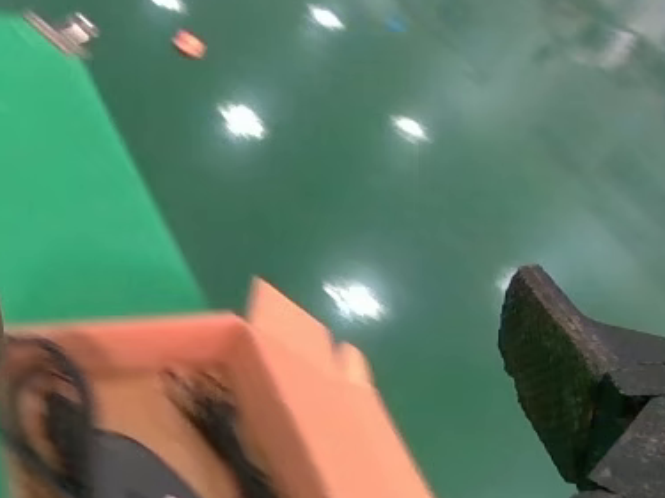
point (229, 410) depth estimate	55.6 centimeters
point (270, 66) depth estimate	255.5 centimeters
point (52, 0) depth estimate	240.8 centimeters
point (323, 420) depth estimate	56.1 centimeters
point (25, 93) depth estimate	70.6 centimeters
